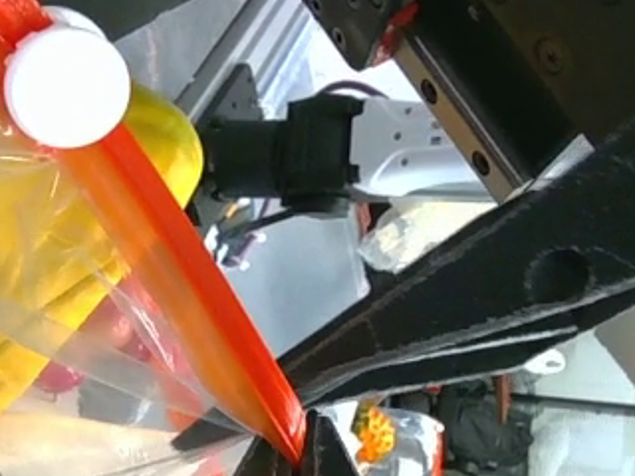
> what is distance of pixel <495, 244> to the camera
~11.5 cm.
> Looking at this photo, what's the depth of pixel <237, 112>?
~67.6 cm.
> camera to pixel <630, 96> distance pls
~12.2 cm.
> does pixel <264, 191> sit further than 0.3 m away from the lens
Yes.
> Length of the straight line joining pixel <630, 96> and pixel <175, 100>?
~51.3 cm.
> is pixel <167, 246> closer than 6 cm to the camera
No.
